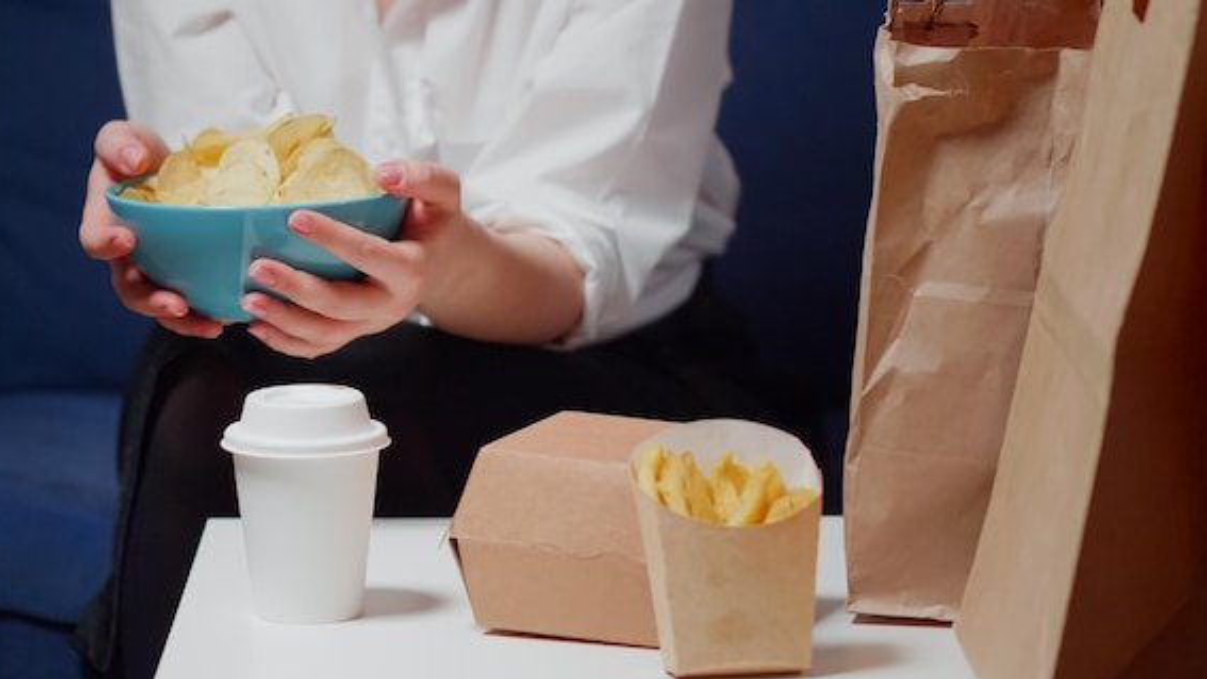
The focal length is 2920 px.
Q: Determine whether the brown cardboard takeaway box at column 558, row 533 is narrower than 0.046 m.
A: no
Q: 0.1 m wide hole, the french fries in carton at column 729, row 545 pass or not
A: yes
Q: More than 0.03 m wide: is that true of the white coffee cup at column 305, row 499?
A: yes
Q: Is the white coffee cup at column 305, row 499 bigger than the teal bowl at column 239, row 241, or the other way around?
A: teal bowl
Q: Along the viewing direction, how far away is the brown cardboard takeaway box at column 558, row 533? Answer in metres. Number only.
A: 1.4
